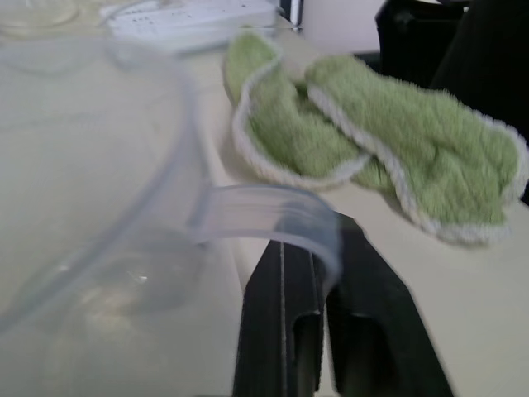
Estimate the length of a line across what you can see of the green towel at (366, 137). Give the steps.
True span ≈ 21.9 cm
Opposite edges: (229, 91), (523, 190)
Apparent span = √((523 - 229)² + (190 - 91)²) = 310 px
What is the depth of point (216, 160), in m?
0.227
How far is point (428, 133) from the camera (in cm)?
18.6
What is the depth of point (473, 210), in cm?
18.4
